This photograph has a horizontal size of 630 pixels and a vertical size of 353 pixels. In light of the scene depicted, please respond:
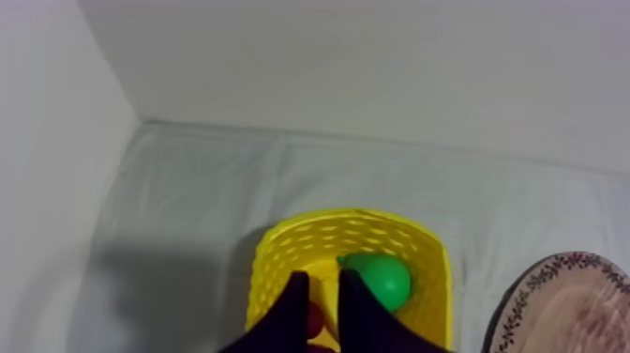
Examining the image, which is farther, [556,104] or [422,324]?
[556,104]

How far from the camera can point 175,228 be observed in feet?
1.56

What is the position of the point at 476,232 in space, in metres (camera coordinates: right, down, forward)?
(0.226, 0.073, 0.468)

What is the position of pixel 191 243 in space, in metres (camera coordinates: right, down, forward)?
(-0.165, 0.086, 0.464)

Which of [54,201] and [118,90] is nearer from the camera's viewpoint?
[54,201]

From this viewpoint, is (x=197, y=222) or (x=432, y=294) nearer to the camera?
(x=432, y=294)

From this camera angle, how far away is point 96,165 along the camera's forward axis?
1.503ft

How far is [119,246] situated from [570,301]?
0.65 metres

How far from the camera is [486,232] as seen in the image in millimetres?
468

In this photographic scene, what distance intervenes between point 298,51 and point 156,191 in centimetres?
28.7

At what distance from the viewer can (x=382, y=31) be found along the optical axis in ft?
1.25

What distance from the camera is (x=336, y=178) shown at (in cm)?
51.2

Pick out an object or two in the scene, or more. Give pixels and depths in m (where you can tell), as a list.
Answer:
- red fruit [314, 322]
- basket [280, 246]: 0.373 m
- pear [380, 279]: 0.386 m

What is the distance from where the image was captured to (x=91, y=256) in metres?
0.45

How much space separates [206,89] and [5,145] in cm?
29.1

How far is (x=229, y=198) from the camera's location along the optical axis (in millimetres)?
496

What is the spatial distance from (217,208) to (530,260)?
0.45 m

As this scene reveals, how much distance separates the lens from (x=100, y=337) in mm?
396
